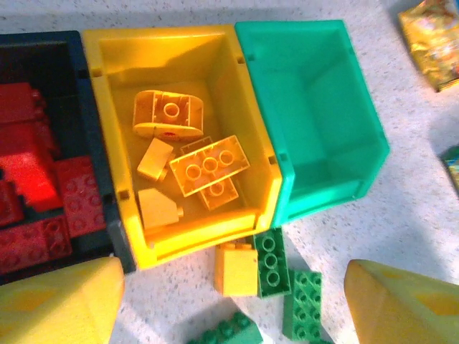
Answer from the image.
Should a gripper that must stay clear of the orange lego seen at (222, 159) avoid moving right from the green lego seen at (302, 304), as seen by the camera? No
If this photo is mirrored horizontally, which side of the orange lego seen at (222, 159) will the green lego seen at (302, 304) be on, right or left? Left
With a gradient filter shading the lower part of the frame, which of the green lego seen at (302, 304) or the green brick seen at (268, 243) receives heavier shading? The green lego
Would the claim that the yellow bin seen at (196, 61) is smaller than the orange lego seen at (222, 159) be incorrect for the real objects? Yes
